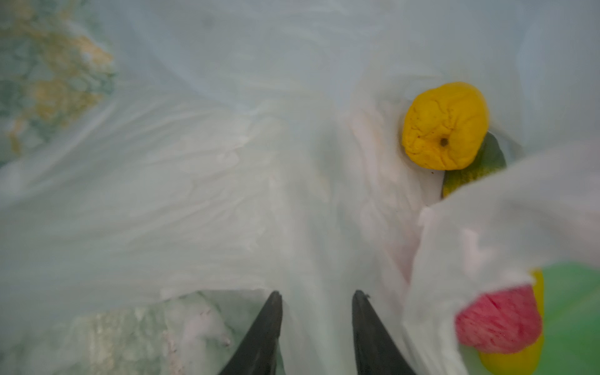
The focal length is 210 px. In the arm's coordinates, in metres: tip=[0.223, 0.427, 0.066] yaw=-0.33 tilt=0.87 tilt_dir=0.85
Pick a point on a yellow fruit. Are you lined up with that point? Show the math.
Yellow fruit: pixel (444, 127)
Going straight down, the gripper lands at: (281, 286)
Offset right in the picture ≈ 0.109 m
Offset up in the picture ≈ 0.108 m
Picture right, in the arm's axes = (cos(yaw), sin(yaw)) = (cos(-0.33), sin(-0.33)) = (0.946, -0.324)
Picture up, in the arm's axes = (-sin(yaw), cos(yaw)) = (0.324, 0.946)
Move = offset right * picture right + offset up * picture up = 0.109 * (0.946, -0.324) + 0.108 * (0.324, 0.946) = (0.138, 0.067) m
Target = tip + move = (0.223, 0.427) + (0.138, 0.067) = (0.361, 0.494) m
Length of the move = sqrt(0.138^2 + 0.067^2) = 0.153 m
Lined up (within 0.02 m)? 0.153 >= 0.02, so no
